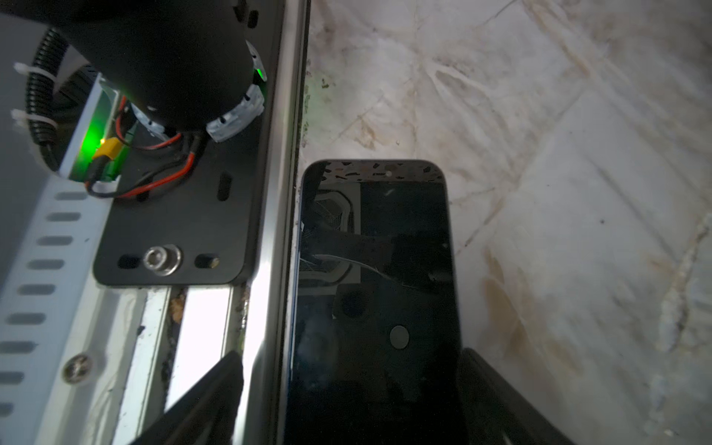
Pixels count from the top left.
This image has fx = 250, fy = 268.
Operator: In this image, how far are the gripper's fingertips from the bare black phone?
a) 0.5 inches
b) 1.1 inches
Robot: b
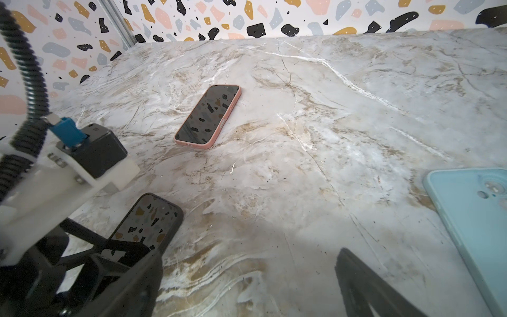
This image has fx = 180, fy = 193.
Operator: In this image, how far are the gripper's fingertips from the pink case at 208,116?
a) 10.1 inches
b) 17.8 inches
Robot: a
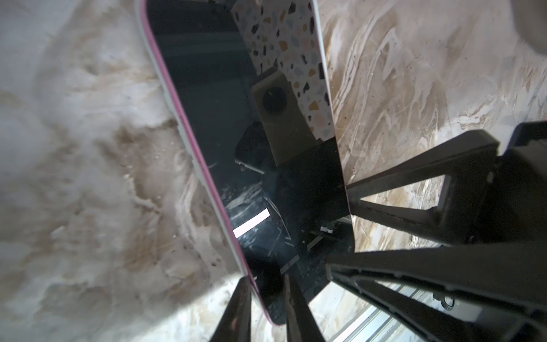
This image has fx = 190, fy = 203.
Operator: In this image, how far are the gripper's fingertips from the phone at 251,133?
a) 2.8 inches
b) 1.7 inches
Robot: a
